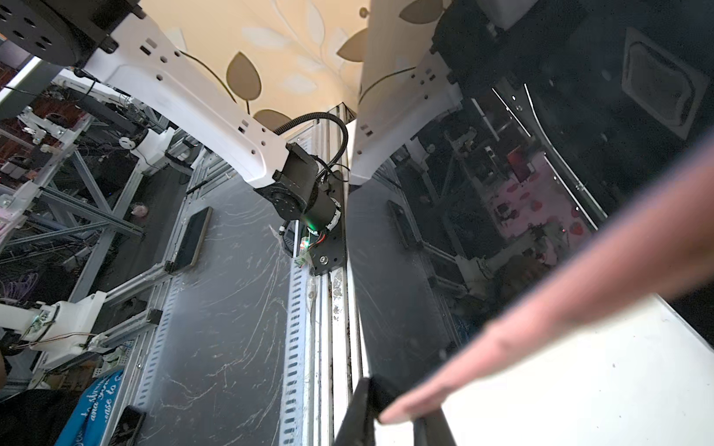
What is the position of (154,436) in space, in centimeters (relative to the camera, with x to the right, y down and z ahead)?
(-34.0, 34.2, 54.6)

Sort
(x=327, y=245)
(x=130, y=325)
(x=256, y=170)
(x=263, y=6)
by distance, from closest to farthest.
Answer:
(x=256, y=170), (x=327, y=245), (x=263, y=6), (x=130, y=325)

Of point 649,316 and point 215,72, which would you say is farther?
point 215,72

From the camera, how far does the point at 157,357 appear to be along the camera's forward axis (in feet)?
2.144

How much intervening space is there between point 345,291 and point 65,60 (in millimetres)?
367

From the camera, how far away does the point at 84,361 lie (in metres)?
0.838

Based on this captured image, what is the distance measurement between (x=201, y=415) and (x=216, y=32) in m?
0.644

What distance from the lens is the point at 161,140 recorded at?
50.24 inches

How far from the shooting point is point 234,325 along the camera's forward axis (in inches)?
22.10

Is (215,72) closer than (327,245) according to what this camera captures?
No

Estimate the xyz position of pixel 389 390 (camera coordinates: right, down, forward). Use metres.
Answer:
(0.011, 0.048, 0.089)

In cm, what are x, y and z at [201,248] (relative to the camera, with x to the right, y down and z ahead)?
(-36.9, 5.9, 76.5)

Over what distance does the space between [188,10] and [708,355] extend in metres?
0.841

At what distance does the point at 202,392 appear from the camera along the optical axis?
52.9 cm

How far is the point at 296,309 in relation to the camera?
0.491 meters

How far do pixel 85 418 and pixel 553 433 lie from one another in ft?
3.539

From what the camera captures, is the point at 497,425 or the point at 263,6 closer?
the point at 497,425

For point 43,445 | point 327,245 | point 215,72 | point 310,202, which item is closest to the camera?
point 310,202

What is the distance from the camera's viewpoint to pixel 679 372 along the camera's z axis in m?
0.212

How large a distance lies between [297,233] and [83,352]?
65.9 cm

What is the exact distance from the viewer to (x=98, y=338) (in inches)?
30.73

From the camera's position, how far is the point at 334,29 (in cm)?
60.3

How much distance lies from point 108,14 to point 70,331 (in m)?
0.820
